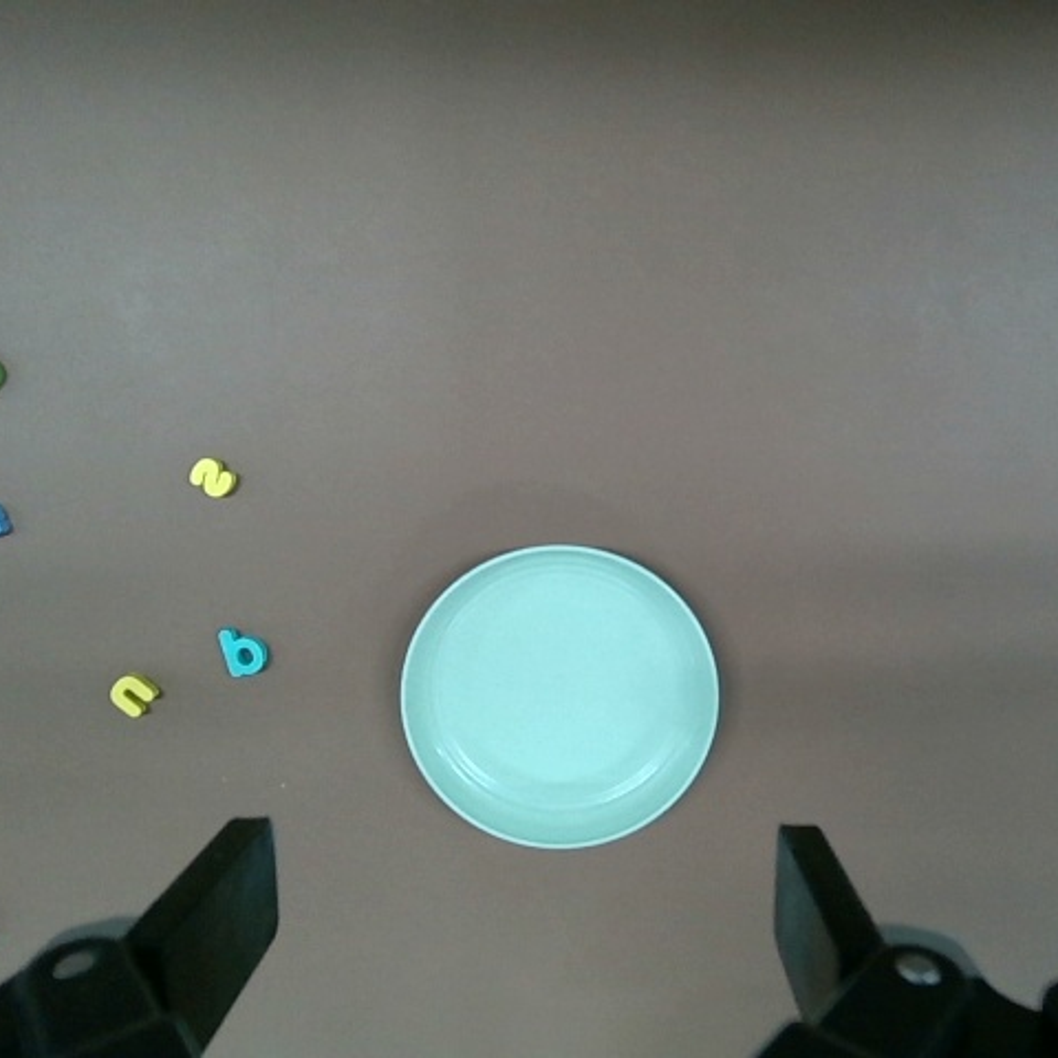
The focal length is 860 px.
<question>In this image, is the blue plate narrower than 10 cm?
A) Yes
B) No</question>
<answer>B</answer>
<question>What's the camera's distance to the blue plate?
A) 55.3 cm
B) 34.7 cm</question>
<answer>A</answer>
